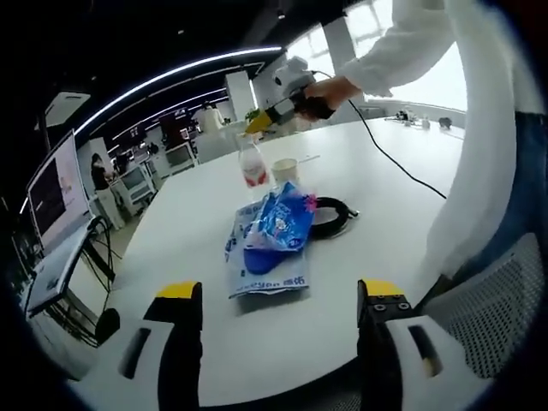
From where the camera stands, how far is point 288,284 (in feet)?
0.706

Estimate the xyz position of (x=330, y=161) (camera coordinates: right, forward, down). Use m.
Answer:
(0.179, 0.604, -0.147)

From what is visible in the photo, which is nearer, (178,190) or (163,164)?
(178,190)

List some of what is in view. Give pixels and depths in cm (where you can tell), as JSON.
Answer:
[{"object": "mesh chair", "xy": [492, 312]}, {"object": "monitor stand", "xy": [58, 250]}, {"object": "paper cup", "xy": [284, 169], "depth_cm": 38.7}, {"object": "white table", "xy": [188, 223], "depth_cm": 44.2}, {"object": "white shirt", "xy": [479, 145]}, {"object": "black cable coil", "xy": [331, 214]}]

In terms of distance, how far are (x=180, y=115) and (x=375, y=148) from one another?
136.75 inches

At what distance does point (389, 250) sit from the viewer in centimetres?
23.3

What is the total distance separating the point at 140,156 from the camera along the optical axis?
2.697m

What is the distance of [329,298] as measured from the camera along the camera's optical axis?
19.8 cm

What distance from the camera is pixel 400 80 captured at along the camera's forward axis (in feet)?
0.729

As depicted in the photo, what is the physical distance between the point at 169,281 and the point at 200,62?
15.345 ft

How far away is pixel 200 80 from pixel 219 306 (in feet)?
20.263

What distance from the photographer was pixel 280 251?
0.865 feet

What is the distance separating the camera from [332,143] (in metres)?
0.810

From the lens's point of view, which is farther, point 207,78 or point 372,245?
point 207,78

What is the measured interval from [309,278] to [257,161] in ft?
0.815

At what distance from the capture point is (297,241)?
0.877ft

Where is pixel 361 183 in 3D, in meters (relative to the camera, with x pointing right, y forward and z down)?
(0.208, 0.423, -0.050)

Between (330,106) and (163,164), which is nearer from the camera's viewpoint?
(330,106)
